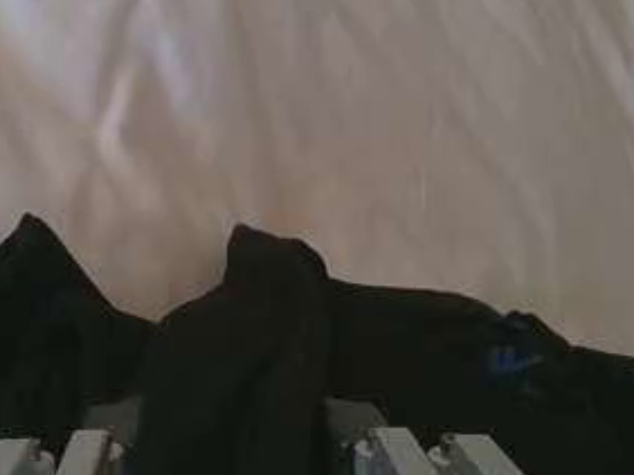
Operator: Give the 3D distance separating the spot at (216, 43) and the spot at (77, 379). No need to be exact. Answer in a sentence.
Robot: The 3D distance between the spot at (216, 43) and the spot at (77, 379) comes to 217 mm.
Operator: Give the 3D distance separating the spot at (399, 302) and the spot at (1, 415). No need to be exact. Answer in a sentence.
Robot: The 3D distance between the spot at (399, 302) and the spot at (1, 415) comes to 173 mm.
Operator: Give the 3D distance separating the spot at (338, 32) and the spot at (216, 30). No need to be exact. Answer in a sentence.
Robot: The 3D distance between the spot at (338, 32) and the spot at (216, 30) comes to 90 mm.
